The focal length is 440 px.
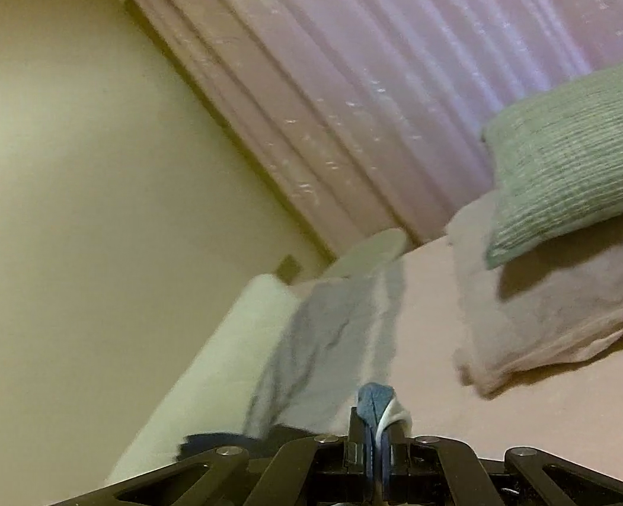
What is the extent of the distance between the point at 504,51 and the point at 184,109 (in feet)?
4.253

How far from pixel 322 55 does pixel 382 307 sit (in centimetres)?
99.4

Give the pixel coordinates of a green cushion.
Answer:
[605,157]

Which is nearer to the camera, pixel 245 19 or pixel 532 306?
pixel 532 306

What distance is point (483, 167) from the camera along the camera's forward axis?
1602 mm

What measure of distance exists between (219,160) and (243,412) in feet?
3.667

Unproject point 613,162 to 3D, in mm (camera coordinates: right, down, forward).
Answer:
(425, -143, 518)

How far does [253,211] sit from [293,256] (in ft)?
0.884

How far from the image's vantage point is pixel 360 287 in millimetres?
1405

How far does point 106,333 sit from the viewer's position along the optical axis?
1.143 m

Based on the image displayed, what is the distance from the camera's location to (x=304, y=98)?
1692 millimetres

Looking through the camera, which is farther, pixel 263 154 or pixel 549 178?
pixel 263 154

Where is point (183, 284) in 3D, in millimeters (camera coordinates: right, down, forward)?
(-432, 98, 1448)

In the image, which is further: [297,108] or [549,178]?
[297,108]

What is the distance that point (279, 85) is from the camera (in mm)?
1691

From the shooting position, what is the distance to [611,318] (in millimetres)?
541

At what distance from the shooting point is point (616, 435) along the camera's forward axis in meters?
0.393

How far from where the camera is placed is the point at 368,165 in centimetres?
175.2
